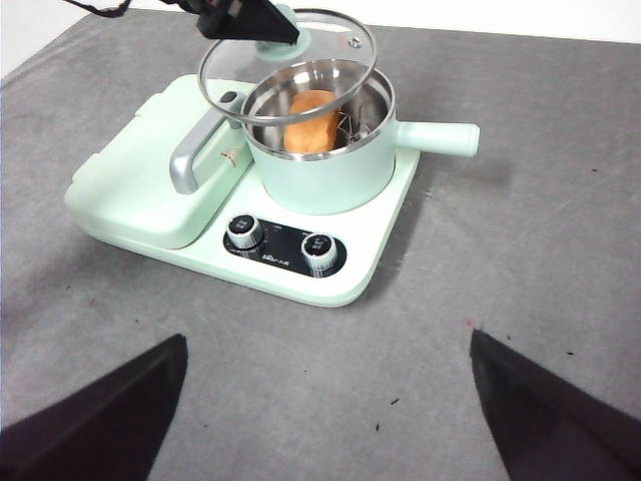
In this image, the potato near column 313, row 123 sits on the gripper's left.
Ignoring sideways offset, the potato near column 313, row 123 is ahead of the fingertips along the gripper's pointing direction by thirty-five centimetres.
The steamer near column 321, row 160 sits thirty-one centimetres from the gripper's fingertips.
